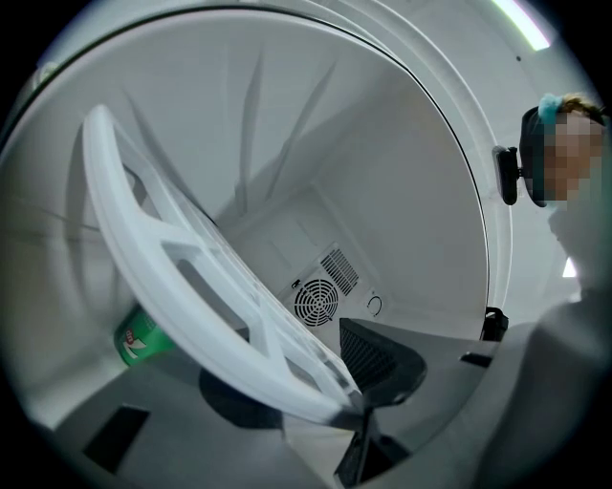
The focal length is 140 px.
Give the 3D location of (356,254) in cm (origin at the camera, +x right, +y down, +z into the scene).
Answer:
(9.3, 1.5, 27.1)

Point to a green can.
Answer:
[140,339]

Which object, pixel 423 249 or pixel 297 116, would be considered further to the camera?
pixel 423 249

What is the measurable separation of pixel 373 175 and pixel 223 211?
170mm

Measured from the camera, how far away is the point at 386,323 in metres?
0.28

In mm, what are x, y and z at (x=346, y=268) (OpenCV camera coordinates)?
(72, 41, 262)

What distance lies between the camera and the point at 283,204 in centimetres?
22.1

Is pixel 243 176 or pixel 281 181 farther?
pixel 281 181

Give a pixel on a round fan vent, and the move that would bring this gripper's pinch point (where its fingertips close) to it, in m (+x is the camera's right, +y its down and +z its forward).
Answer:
[316,303], offset (0.006, 0.038, 0.113)

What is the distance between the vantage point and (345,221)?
250 mm

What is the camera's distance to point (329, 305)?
0.766ft

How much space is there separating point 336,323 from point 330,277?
0.09 metres

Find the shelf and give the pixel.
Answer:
(219, 287)

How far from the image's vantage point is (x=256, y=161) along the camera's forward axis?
0.282ft

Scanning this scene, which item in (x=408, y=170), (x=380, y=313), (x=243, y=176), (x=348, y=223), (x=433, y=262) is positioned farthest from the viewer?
(x=380, y=313)

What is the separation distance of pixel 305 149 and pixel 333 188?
0.372 feet

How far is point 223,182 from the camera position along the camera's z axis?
80 mm

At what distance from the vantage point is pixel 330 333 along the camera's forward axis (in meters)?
0.24

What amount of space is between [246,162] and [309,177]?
5.80 inches

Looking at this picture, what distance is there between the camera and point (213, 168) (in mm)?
63
